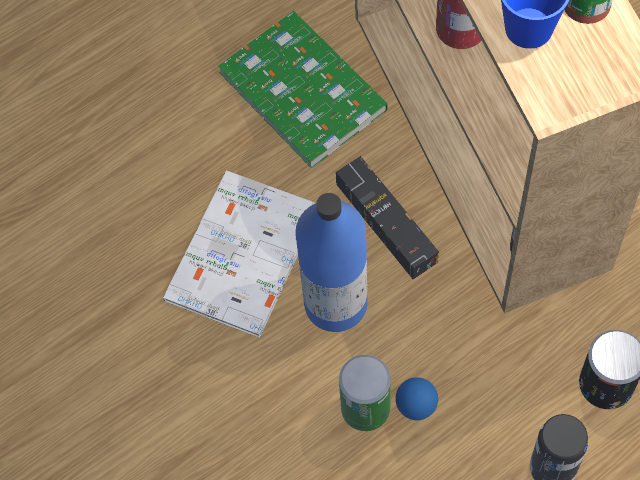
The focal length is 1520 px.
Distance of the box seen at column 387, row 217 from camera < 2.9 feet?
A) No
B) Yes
A
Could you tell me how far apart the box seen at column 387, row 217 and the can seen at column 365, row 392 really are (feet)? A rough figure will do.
1 foot.
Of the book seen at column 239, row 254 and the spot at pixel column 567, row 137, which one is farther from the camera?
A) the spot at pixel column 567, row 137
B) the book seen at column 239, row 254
B
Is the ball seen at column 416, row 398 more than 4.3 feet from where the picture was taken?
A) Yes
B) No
A
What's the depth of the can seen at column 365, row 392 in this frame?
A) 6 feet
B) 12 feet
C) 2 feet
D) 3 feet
A
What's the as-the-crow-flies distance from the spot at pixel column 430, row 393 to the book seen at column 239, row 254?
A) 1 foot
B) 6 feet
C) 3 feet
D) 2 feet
A
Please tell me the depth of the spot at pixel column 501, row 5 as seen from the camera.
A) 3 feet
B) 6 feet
B
